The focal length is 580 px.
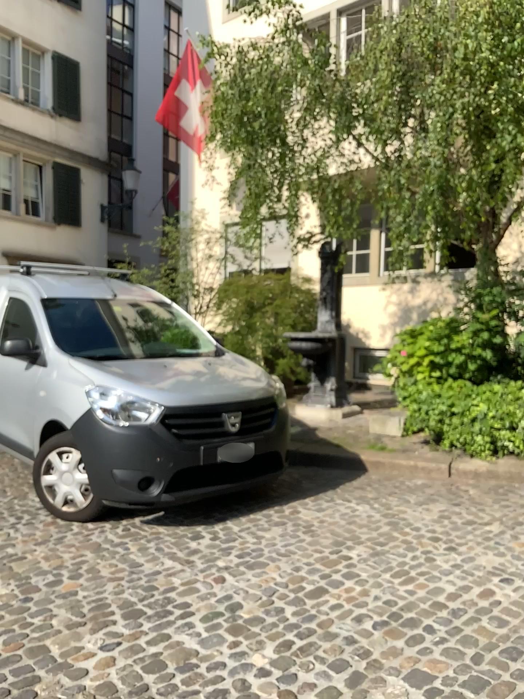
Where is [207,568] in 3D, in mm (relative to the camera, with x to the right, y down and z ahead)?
(-294, 1162, 3084)

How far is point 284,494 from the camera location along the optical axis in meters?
4.37

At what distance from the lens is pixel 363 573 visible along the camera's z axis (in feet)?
9.84

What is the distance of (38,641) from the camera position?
2.44 metres

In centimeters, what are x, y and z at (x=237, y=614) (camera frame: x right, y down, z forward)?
(-11, 119, 262)

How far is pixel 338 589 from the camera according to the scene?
283 centimetres

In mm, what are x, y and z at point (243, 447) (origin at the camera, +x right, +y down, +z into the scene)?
(-146, 726, 4230)

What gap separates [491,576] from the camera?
2984 millimetres

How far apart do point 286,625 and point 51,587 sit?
120 centimetres

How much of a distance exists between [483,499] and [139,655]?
285 centimetres

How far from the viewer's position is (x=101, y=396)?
3.73 meters

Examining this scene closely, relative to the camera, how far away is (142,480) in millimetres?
3637

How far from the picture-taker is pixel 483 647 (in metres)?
2.35

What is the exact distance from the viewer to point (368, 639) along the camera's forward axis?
2.41 metres

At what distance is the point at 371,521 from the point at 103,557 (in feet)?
5.43
